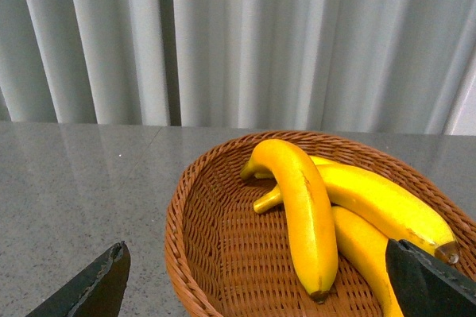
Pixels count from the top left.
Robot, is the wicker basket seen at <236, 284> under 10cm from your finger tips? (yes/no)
no

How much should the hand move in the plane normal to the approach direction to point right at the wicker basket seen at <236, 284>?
right 0.4cm / down 14.8cm

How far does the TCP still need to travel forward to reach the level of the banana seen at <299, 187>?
16.6cm

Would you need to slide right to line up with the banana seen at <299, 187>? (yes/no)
yes

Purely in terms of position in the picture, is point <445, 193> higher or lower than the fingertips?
higher

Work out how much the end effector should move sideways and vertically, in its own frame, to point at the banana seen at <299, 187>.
right 6.1cm / down 8.1cm

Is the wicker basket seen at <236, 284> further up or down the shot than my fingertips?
down

